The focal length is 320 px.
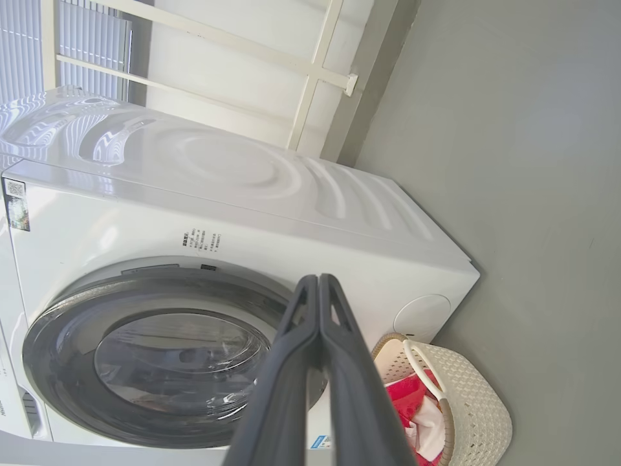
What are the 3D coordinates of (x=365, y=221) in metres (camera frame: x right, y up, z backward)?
(0.091, 0.021, -0.530)

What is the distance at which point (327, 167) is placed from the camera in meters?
0.68

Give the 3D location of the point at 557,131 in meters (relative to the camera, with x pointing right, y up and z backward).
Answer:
(0.344, 0.141, -0.433)

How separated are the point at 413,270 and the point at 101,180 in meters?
0.43

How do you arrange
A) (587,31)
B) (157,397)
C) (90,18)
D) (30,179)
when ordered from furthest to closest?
(90,18), (157,397), (587,31), (30,179)

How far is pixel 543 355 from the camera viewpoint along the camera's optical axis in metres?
0.40

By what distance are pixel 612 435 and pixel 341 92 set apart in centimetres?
100.6

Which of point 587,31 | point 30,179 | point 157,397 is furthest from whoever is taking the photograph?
point 157,397

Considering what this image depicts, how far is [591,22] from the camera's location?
405 mm

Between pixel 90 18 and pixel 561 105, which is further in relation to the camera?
pixel 90 18

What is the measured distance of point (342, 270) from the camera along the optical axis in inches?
17.67

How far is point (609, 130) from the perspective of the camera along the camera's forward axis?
367mm

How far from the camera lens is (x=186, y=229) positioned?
37.9 centimetres

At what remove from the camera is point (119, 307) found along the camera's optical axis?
40.2 cm

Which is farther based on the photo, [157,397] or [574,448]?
[157,397]

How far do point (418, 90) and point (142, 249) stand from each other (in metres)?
0.73

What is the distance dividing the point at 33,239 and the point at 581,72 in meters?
0.73

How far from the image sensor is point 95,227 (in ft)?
1.20

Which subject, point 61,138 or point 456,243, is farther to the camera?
point 456,243

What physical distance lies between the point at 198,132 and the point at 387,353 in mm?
535

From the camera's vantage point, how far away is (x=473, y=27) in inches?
24.90

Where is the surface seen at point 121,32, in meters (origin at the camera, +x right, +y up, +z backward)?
(-0.524, 0.556, -0.848)

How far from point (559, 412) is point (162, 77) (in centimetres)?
113.4
